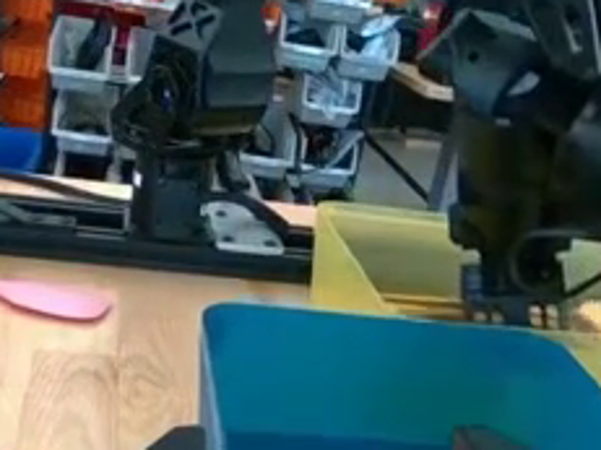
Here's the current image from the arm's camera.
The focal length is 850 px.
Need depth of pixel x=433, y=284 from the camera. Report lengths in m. Approx. 0.618 metres.
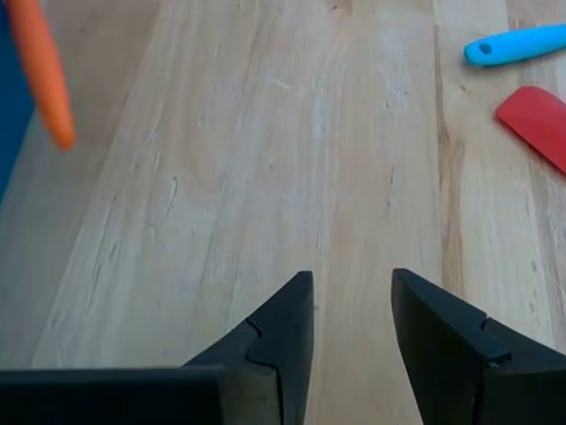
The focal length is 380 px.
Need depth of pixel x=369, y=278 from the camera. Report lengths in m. Approx. 0.148 metres.
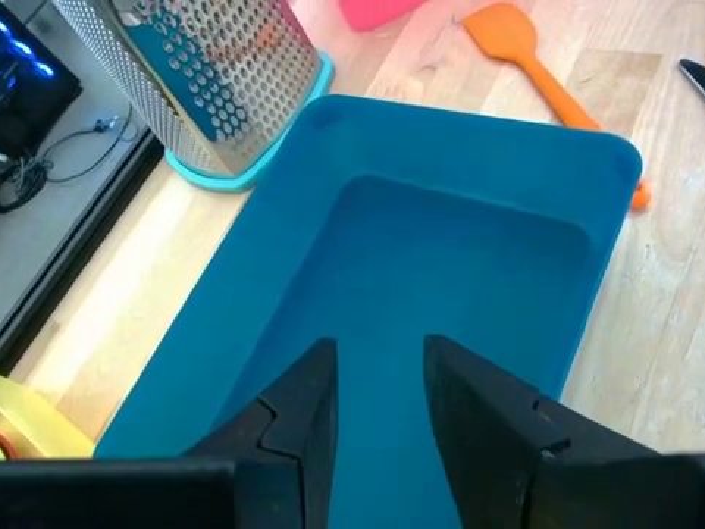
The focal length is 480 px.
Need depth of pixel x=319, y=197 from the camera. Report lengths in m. Approx. 0.325 metres.
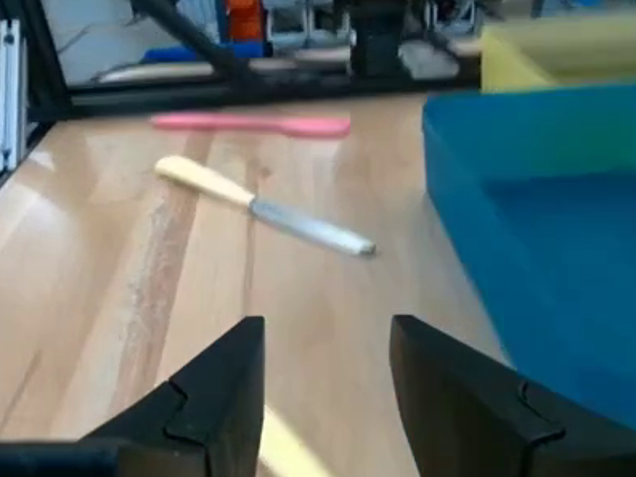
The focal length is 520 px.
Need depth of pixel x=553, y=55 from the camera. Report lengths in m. Approx. 0.540 metres.
